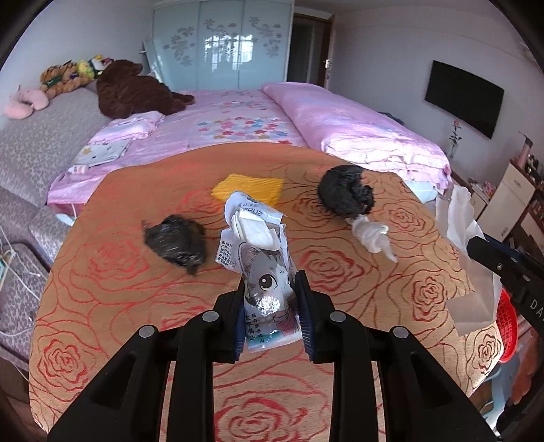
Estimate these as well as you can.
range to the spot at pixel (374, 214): 28.6 cm.
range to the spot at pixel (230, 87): 284.5 cm.
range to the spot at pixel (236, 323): 7.2 cm.
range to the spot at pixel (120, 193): 25.8 cm.
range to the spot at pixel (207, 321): 7.0 cm.
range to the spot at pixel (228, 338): 6.5 cm.
